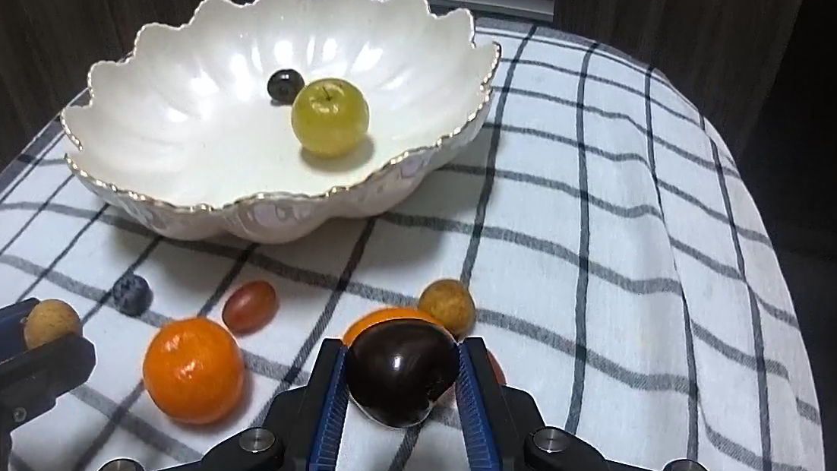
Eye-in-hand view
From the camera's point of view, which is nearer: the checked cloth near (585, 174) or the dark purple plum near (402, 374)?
dark purple plum
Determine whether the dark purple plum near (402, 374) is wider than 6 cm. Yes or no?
No.
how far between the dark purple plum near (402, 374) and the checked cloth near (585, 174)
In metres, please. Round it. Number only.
0.23
